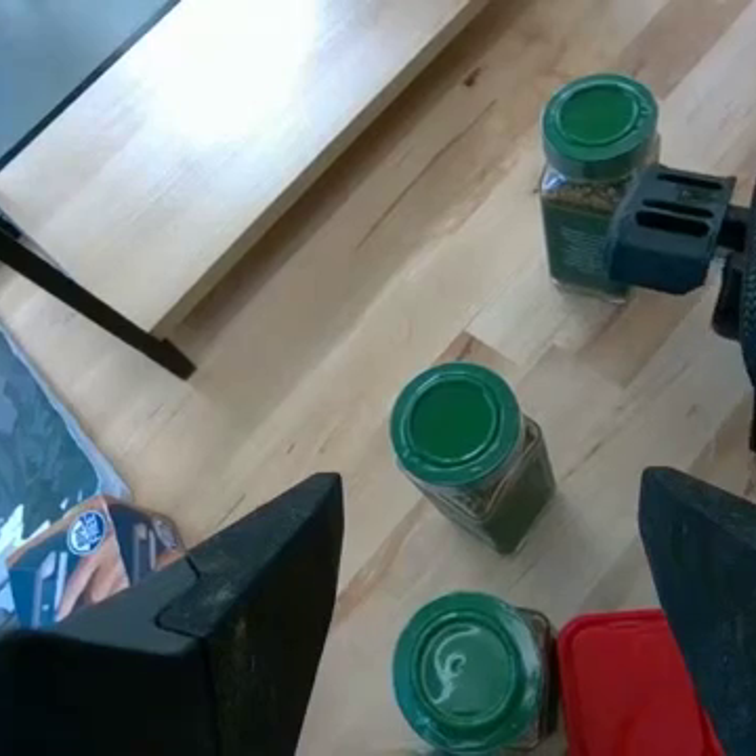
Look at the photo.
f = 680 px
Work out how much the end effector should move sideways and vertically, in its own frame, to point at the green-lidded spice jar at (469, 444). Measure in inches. Move 0.2 inches right and 1.6 inches down.
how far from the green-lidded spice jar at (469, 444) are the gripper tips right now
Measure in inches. 4.5 inches, roughly.
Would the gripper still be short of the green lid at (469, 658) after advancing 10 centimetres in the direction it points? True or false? false
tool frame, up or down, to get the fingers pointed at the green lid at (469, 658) The gripper should go down.
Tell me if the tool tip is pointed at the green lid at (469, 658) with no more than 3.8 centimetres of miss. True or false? false
